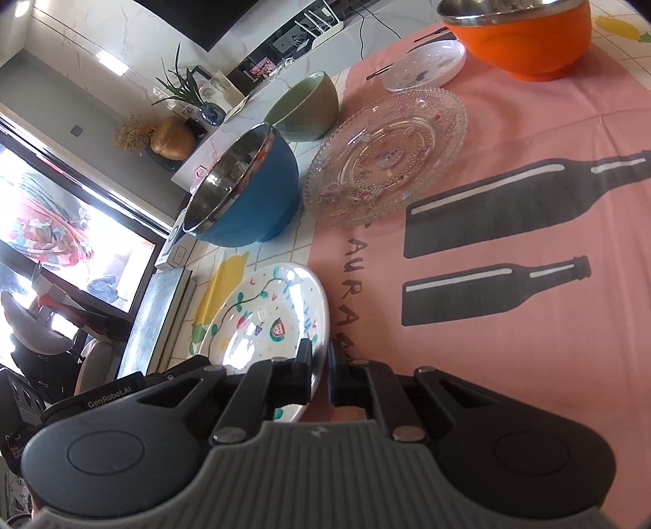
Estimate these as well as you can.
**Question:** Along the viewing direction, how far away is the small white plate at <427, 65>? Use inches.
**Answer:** Roughly 9.7in from the viewpoint.

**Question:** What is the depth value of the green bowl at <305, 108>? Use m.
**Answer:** Depth: 0.275m.

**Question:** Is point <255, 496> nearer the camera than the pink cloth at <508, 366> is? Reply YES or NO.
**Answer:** YES

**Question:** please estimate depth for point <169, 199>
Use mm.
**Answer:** 2244mm.

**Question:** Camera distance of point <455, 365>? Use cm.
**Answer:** Roughly 12.3cm from the viewpoint.

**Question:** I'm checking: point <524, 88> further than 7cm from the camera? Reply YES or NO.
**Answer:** YES

